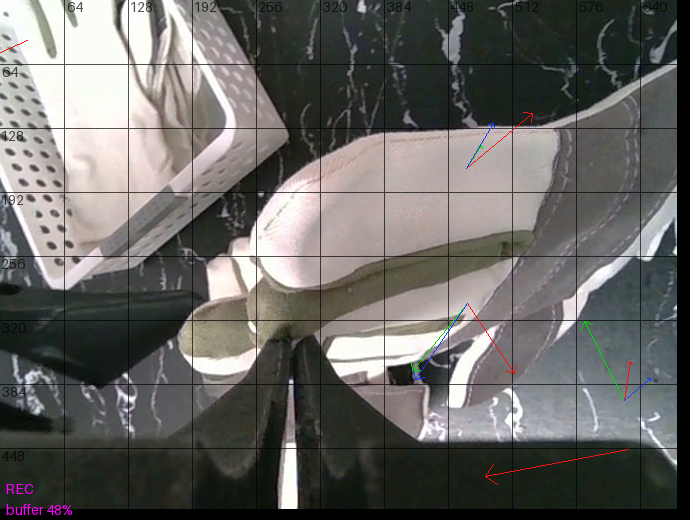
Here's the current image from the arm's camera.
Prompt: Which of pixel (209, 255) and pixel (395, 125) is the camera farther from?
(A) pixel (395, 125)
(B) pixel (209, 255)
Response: B

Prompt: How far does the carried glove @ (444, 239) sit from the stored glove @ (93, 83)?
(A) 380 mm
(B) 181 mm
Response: A

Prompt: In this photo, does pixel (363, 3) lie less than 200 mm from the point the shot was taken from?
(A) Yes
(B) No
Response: B

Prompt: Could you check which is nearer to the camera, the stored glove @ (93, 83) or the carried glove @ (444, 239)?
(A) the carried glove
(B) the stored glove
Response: A

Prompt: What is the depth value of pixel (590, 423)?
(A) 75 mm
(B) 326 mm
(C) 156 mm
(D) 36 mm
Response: B

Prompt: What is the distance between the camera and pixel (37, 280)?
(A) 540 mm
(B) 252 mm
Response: A

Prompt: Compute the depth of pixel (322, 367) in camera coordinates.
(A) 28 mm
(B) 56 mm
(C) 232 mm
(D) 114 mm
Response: D

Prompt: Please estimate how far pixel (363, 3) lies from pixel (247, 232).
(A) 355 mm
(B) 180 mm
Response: B

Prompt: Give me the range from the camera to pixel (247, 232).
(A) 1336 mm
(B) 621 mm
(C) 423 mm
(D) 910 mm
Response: C

